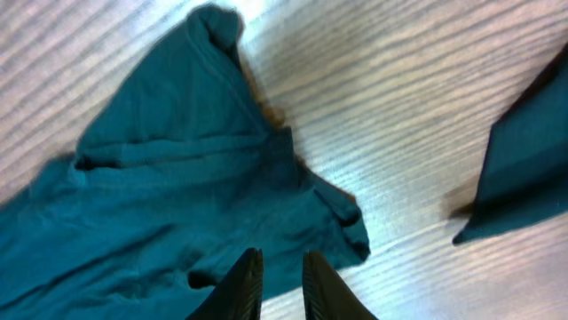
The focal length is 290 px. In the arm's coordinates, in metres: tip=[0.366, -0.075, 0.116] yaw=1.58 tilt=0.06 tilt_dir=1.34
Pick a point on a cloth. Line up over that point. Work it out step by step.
Cloth: at (184, 187)
Going straight down, the gripper lands at: (272, 136)
Gap right in the image ≈ -0.065 m
Gap up in the image ≈ -0.036 m
Image right, in the arm's axes = (cos(yaw), sin(yaw)) = (cos(1.58), sin(1.58)) = (-0.009, 1.000)
Image up, in the arm's axes = (-sin(yaw), cos(yaw)) = (-1.000, -0.009)
Move = gap right × image right + gap up × image up = -0.065 × (-0.009, 1.000) + (-0.036) × (-1.000, -0.009) = (0.037, -0.065) m
Goal = tip + move = (0.366, -0.075) + (0.037, -0.065) = (0.403, -0.140) m
Length of the move = √(0.037² + (-0.065)²) = 0.075 m
Lined up already (within 0.02 m)? 0.075 ≥ 0.02, so no
